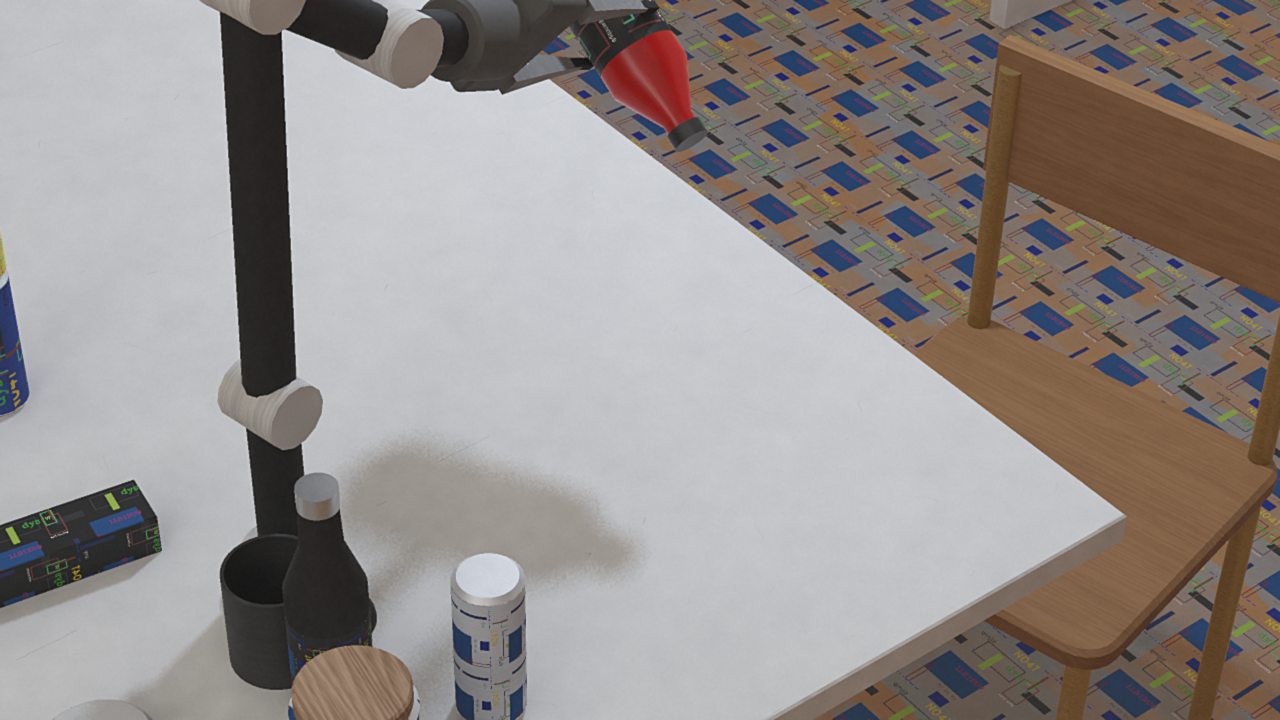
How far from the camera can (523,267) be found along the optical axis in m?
2.273

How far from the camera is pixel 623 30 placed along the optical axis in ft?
6.451

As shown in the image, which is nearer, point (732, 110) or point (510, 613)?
point (510, 613)

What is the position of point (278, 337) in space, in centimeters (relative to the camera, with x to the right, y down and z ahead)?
(-25.9, -1.6, 178.7)

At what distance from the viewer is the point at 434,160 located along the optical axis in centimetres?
240.2

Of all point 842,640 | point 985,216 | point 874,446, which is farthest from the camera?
point 985,216

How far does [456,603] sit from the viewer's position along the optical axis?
1.766m

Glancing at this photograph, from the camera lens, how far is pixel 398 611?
192.9 cm

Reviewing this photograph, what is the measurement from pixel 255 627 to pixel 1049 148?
130.2 centimetres

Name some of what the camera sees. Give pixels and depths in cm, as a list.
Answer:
- bottle [323,578]: 172.1 cm

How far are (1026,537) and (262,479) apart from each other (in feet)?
2.006

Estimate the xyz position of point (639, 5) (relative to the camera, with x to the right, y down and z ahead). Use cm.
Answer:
(0.0, -27.7, 195.0)

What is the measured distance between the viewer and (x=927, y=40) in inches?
172.02

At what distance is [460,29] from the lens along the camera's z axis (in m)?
1.772

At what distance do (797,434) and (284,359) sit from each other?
493mm

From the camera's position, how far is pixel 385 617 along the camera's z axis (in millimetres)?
1923

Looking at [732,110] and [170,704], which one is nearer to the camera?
[170,704]

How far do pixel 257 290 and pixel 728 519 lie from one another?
1.518ft
